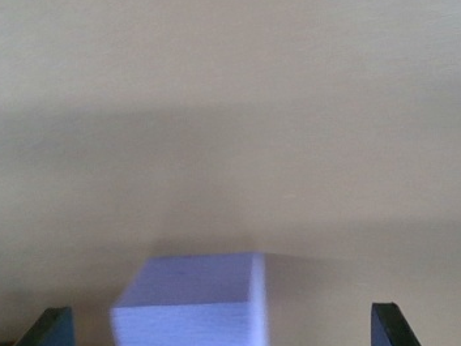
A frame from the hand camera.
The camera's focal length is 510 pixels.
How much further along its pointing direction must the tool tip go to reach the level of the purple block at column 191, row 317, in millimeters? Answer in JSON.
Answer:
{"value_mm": 41}
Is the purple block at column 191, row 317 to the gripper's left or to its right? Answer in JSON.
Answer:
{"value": "left"}
